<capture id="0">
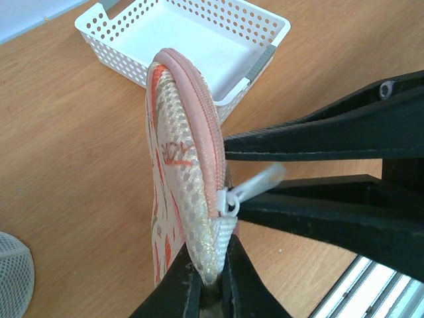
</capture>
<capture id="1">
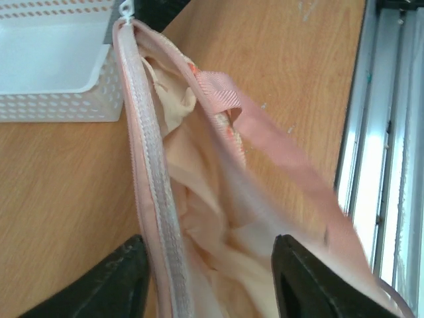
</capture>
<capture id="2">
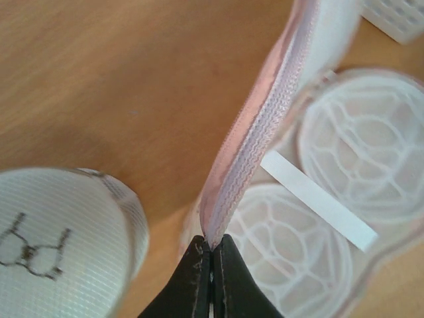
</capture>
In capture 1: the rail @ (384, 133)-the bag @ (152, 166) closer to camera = the bag
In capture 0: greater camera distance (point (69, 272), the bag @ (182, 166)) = point (69, 272)
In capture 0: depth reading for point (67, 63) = 48.9 cm
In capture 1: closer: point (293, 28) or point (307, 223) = point (307, 223)
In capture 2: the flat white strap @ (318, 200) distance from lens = 28.0 cm
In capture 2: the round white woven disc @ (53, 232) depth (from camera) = 19.8 cm
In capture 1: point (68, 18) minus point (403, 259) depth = 17.6 cm
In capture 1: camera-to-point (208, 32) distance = 38.4 cm
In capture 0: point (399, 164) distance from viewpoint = 10.9 cm
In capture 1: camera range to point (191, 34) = 38.8 cm
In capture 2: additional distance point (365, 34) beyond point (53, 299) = 8.9 cm
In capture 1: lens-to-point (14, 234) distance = 31.3 cm
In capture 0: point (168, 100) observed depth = 9.2 cm
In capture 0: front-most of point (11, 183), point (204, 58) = point (11, 183)
